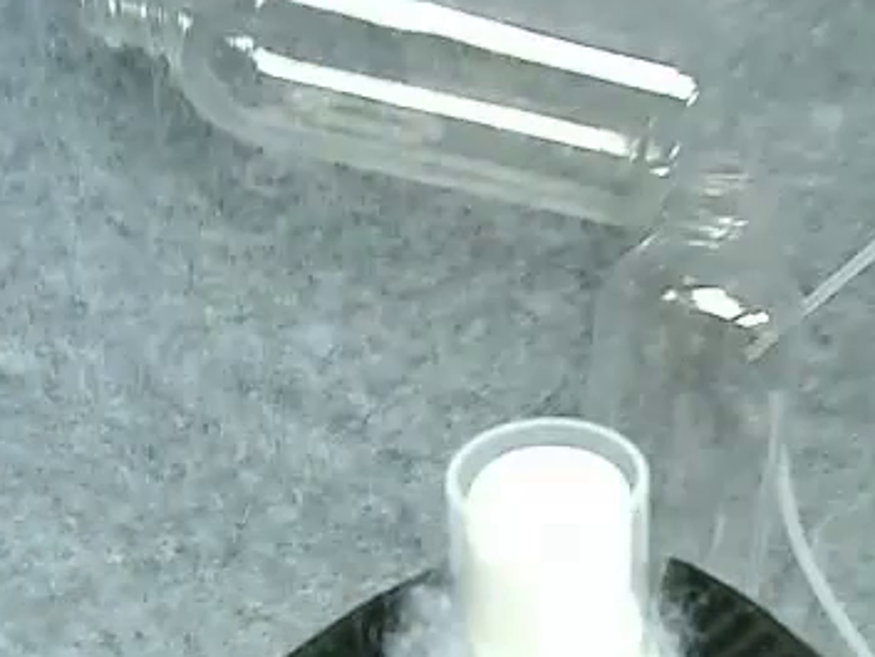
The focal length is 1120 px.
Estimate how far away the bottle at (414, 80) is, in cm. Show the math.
Physical span ≈ 12.2 cm
Opposite edges: (81, 3), (677, 141)
Span in pixels = √((677 − 81)² + (141 − 3)²) = 612 px
Depth = focal length × physical span / span in pixels = 1120 × 12.2 / 612 = 22.3 cm
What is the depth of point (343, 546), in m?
0.254
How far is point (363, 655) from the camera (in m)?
0.119
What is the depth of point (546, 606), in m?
0.106
